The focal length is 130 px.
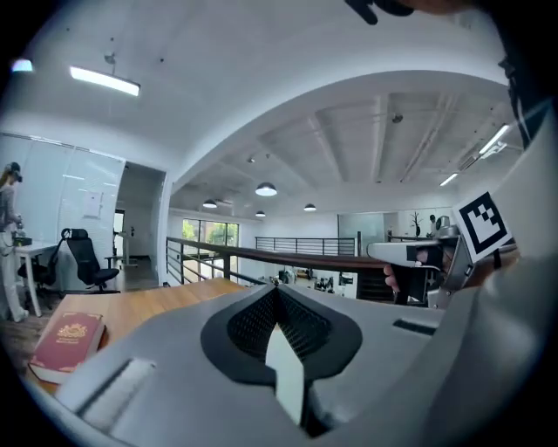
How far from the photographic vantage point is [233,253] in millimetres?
1075

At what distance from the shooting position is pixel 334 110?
2231 millimetres

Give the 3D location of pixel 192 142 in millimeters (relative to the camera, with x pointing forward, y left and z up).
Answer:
(2121, 1688, 1557)

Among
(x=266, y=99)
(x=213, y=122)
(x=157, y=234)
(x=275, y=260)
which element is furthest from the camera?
(x=157, y=234)

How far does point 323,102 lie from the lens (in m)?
0.80

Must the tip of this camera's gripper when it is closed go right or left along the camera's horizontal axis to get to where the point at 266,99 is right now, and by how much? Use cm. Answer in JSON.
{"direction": "left", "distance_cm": 11.1}

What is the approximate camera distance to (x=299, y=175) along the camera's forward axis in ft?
16.72

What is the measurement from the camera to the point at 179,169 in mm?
2273

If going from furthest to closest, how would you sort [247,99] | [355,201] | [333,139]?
[355,201], [333,139], [247,99]

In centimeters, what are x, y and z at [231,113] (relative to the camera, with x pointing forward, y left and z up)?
(134.8, 57.9, 136.0)

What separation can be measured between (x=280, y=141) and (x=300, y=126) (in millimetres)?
719

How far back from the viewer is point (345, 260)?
605mm

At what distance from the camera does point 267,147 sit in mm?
3455

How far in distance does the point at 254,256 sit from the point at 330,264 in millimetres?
538

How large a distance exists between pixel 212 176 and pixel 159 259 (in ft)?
12.22

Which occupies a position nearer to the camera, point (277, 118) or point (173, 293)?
point (173, 293)

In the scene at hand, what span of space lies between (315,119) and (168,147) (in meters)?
3.27

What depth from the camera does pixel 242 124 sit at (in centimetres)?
111.0

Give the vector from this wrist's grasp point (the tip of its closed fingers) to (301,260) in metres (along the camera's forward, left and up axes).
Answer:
(0.623, -0.131, -0.176)

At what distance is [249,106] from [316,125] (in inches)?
86.87

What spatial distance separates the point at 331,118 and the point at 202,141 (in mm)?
2779

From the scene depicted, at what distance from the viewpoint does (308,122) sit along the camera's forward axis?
259.6 cm

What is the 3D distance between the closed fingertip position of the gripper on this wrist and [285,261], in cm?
71.2

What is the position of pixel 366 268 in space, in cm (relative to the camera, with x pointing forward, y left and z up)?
(53.7, -42.7, -22.7)

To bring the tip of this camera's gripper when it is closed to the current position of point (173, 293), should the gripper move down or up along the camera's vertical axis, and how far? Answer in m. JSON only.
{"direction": "down", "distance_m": 0.345}

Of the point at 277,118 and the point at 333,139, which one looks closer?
the point at 277,118

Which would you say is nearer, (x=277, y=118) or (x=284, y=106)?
(x=284, y=106)
